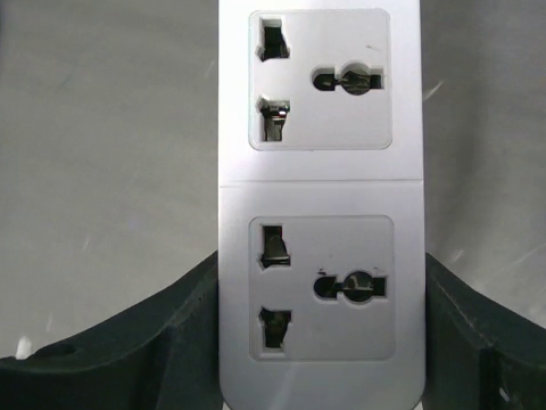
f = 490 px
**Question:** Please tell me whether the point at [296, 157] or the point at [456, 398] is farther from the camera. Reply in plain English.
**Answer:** Checking the point at [296, 157] against the point at [456, 398], the farther from the camera turns out to be the point at [296, 157].

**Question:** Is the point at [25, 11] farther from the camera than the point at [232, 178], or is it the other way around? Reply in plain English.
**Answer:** Measured from the camera, the farther of the point at [25, 11] and the point at [232, 178] is the point at [25, 11].

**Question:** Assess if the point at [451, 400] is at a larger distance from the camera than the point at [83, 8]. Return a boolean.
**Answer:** False

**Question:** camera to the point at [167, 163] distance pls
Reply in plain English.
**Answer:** The estimated depth of the point at [167, 163] from the camera is 26.2cm.

